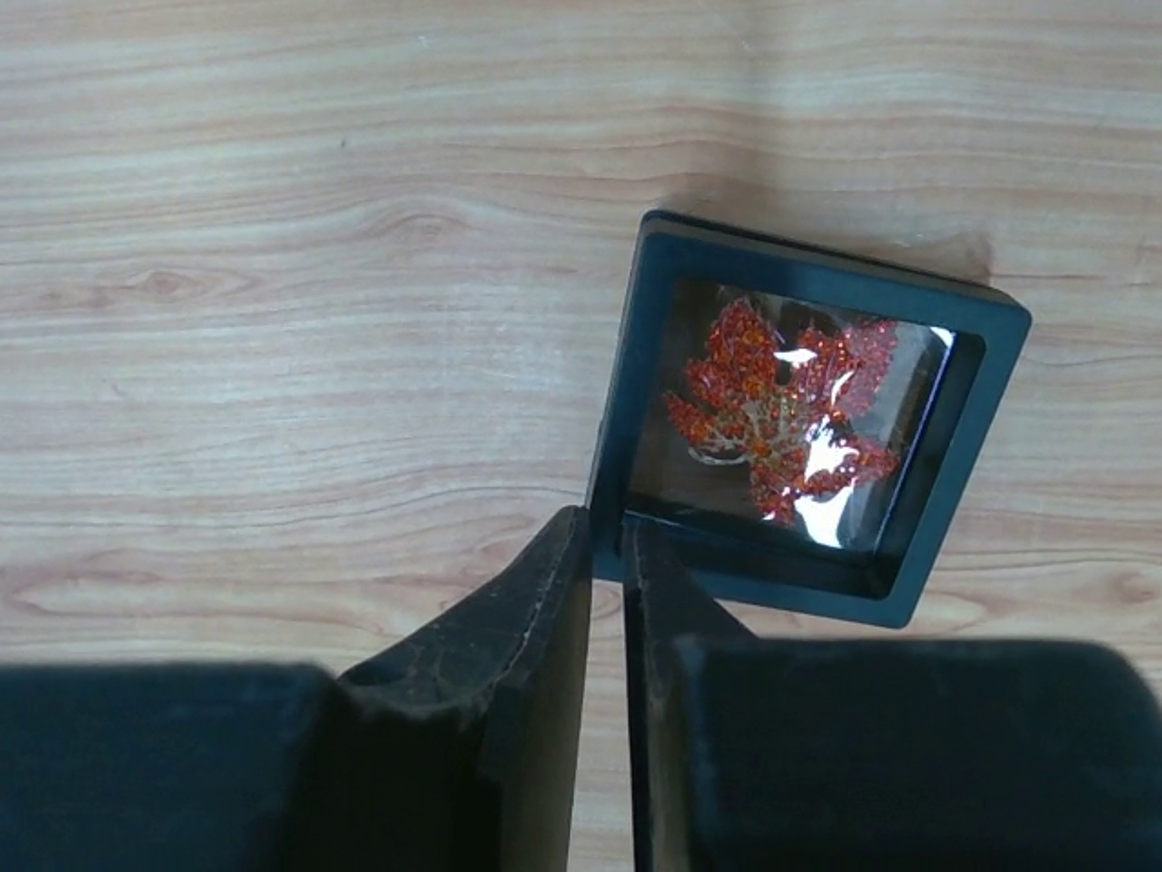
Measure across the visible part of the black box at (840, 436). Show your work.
True size ≈ 7.1 cm
Edges: (610, 390), (971, 463)
Size in the image = √((971 - 610)² + (463 - 390)²) = 368 px
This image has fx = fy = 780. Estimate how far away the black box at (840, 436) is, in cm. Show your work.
Distance from the camera = focal length × true size / size in the image = 780 × 7.1 / 368 = 15.0 cm
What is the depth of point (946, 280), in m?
0.149
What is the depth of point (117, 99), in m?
0.161
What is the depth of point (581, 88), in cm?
14.9
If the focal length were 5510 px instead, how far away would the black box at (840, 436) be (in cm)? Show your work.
Distance from the camera = focal length × true size / size in the image = 5510 × 7.1 / 368 = 106.3 cm
